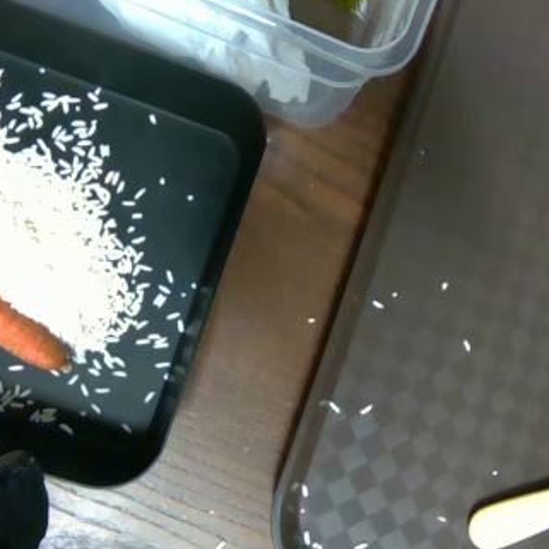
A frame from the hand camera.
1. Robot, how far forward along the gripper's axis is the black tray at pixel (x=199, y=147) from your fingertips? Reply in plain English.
I'd say 21.7cm.
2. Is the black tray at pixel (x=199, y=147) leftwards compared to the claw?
Yes.
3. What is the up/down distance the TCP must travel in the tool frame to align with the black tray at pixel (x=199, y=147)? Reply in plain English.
Jog 0.8cm up.
